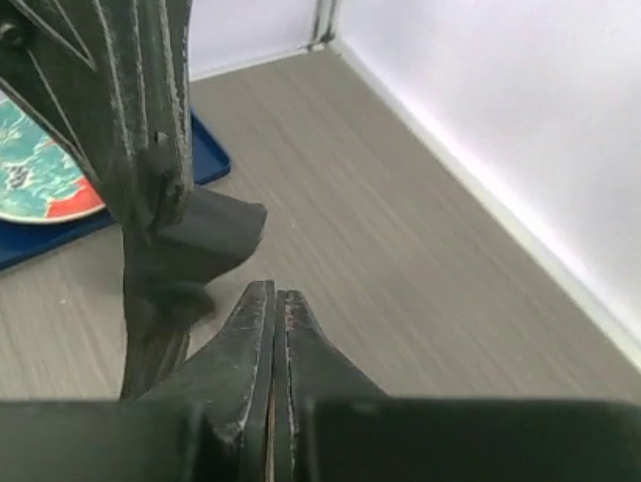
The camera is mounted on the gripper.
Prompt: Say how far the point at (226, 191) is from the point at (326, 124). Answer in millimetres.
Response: approx. 181 mm

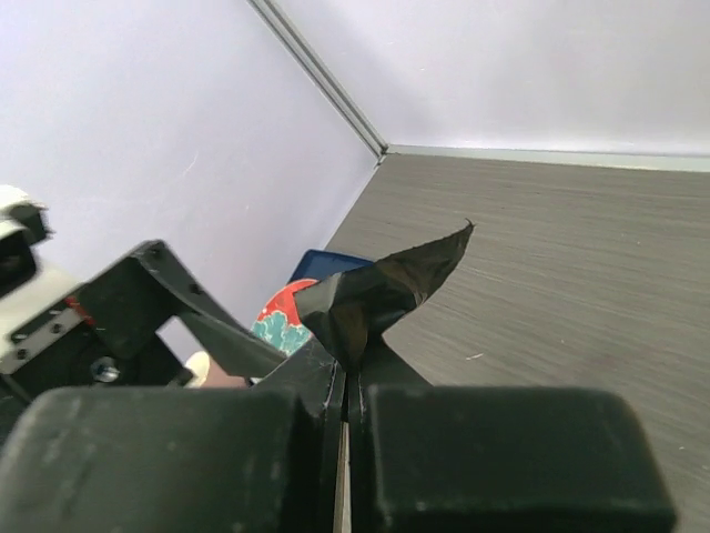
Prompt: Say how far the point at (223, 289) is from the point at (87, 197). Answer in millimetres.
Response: approx. 291 mm

